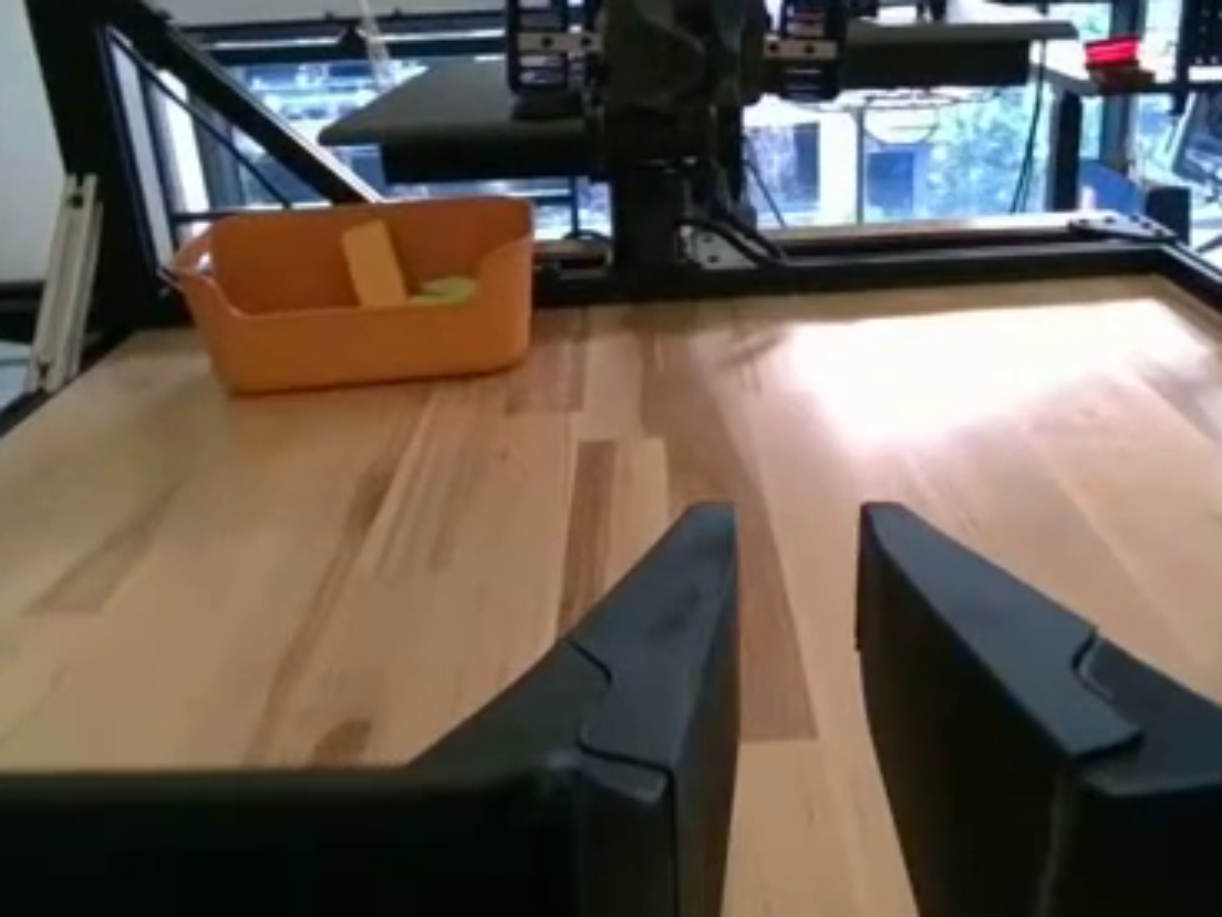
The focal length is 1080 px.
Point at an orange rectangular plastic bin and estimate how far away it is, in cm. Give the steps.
Position in the image: (293, 337)
Opposite edges: (190, 308), (528, 282)
Apparent size = √((528 − 190)² + (308 − 282)²) = 339 px
True size ≈ 18.3 cm
Distance from the camera = focal length × true size / apparent size = 1080 × 18.3 / 339 = 58.3 cm
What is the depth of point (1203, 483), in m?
0.487
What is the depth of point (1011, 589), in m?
0.083
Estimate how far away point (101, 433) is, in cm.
57.7
